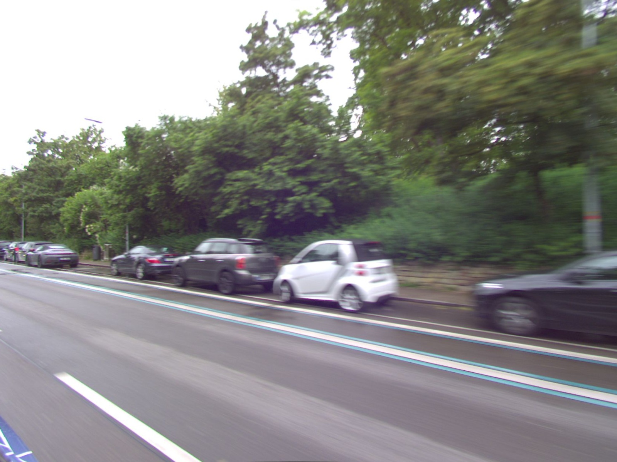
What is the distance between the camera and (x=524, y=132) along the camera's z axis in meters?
11.2

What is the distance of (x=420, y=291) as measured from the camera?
11.0 metres

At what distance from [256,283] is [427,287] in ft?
16.4

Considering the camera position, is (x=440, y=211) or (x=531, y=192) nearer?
(x=531, y=192)

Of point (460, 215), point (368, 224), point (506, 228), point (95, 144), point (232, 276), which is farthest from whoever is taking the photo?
point (95, 144)

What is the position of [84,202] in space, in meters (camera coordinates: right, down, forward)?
(-15.43, -1.89, 26.07)

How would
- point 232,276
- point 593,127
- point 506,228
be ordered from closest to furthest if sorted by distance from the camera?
point 593,127 → point 232,276 → point 506,228

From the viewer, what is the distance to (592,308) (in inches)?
226

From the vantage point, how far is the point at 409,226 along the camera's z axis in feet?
41.2

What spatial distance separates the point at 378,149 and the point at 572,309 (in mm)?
10611

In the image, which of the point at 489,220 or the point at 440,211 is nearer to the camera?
the point at 489,220

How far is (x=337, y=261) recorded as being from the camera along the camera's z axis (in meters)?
9.66

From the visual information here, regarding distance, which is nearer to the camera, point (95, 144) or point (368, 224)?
point (368, 224)

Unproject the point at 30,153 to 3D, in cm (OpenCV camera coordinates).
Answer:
(-2766, -748, 3749)

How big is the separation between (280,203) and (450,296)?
303 inches

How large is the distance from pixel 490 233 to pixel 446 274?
64.2 inches

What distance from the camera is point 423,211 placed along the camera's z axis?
553 inches

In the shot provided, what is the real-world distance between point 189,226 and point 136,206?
408 centimetres

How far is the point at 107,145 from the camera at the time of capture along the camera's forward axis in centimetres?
4172

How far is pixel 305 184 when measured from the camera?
15213 millimetres

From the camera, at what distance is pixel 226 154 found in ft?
53.8

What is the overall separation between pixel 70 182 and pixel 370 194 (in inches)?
1111

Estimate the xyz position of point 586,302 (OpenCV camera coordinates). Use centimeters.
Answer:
(414, 103, 586)
